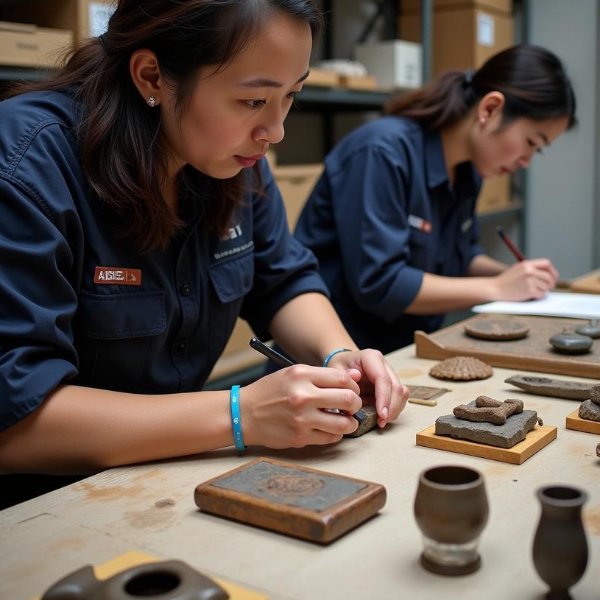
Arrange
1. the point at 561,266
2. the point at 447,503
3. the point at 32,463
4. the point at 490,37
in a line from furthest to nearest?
the point at 561,266
the point at 490,37
the point at 32,463
the point at 447,503

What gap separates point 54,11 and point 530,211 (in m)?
3.58

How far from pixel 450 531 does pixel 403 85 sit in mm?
3197

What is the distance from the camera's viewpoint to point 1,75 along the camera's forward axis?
214 centimetres

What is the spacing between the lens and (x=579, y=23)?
4.83 metres

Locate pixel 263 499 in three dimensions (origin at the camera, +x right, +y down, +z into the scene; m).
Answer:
(-0.04, 0.22, 0.89)

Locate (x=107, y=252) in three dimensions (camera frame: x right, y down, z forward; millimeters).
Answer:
(-286, -72, 1209)

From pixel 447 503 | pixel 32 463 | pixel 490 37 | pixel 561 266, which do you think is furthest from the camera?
pixel 561 266

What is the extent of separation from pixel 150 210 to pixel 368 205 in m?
0.92

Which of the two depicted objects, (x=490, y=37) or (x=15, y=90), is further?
(x=490, y=37)

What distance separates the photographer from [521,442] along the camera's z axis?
1.08 metres

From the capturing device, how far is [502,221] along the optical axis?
17.0 feet

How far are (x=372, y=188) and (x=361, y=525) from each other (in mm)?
1281

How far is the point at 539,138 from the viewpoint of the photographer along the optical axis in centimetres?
211

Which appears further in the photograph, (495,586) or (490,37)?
(490,37)

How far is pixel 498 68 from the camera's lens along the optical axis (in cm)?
210

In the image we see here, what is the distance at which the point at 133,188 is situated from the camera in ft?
3.87

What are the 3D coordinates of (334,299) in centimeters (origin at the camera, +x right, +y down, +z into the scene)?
(9, 0, 216)

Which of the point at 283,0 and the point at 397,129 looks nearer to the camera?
the point at 283,0

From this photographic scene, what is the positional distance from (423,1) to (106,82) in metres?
2.92

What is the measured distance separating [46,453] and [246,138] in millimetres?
521

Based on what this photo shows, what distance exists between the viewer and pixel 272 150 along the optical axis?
12.7 ft

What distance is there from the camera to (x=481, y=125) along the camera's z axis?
84.2 inches
